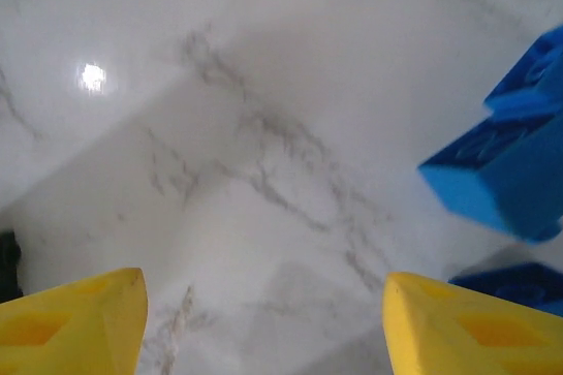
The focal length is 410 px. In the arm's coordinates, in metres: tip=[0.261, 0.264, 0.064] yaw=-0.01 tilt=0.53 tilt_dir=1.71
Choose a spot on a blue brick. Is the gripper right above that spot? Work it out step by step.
Blue brick: pixel (513, 175)
Spot straight below the gripper: (277, 249)
Gap right in the image: about 0.058 m
Gap up in the image: about 0.027 m
Image right, in the arm's axes = (cos(yaw), sin(yaw)) = (cos(-0.01), sin(-0.01)) = (1.000, -0.010)
Image up, in the arm's axes = (-sin(yaw), cos(yaw)) = (0.010, 1.000)
Move = gap right * image right + gap up * image up = 0.058 * (1.000, -0.010) + 0.027 * (0.010, 1.000) = (0.058, 0.026) m
Target = tip + move = (0.261, 0.264) + (0.058, 0.026) = (0.319, 0.290) m
Distance to move = sqrt(0.058^2 + 0.026^2) = 0.064 m
Lined up (within 0.02 m)? 0.064 >= 0.02, so no
